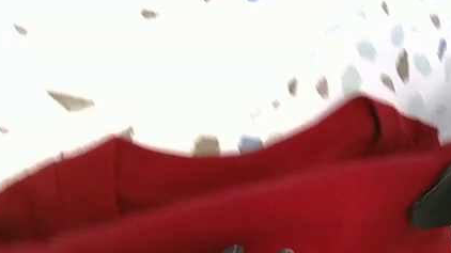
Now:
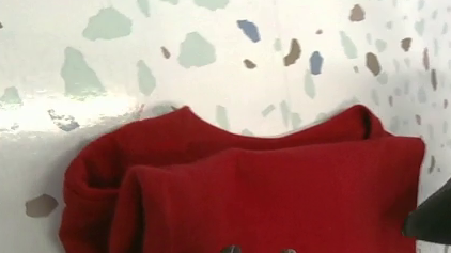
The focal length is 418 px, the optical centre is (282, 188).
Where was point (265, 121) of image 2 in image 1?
[189, 77]
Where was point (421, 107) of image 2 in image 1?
[438, 5]
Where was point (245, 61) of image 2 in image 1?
[142, 12]
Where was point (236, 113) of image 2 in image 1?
[143, 78]
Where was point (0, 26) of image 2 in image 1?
out of view
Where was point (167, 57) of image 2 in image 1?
[24, 35]
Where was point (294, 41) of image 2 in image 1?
out of view
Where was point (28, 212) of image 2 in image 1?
out of view
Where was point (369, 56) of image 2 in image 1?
out of view
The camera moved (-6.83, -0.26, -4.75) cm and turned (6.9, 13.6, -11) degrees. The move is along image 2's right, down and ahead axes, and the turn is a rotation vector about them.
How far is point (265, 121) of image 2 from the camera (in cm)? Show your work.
Same point in image 1: (189, 77)
Lens distortion: small
Without the rotation = (189, 77) rotated by (-6.9, -13.6, 11) degrees = (102, 97)
Shift in x = 102 - 265 = -163 px
Pixels from centre = 102 - 282 = -180 px
Depth = (focal length * move right - pixels from centre * move ahead) / shift = (418 * (-6.83) - (-180) * (-4.75)) / (-163) = (-2854.94 - 855) / (-163) = -3709.94 / (-163) = 22.8 cm
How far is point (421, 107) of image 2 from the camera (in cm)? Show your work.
Same point in image 1: (438, 5)
Lens distortion: small
Without the rotation = (438, 5) rotated by (-6.9, -13.6, 11) degrees = (353, 92)
Shift in x = 353 - 421 = -68 px
Pixels from centre = 353 - 282 = 71 px
Depth = (focal length * move right - pixels from centre * move ahead) / shift = (418 * (-6.83) - 71 * (-4.75)) / (-68) = (-2854.94 - (-337.25)) / (-68) = -2517.69 / (-68) = 37.0 cm
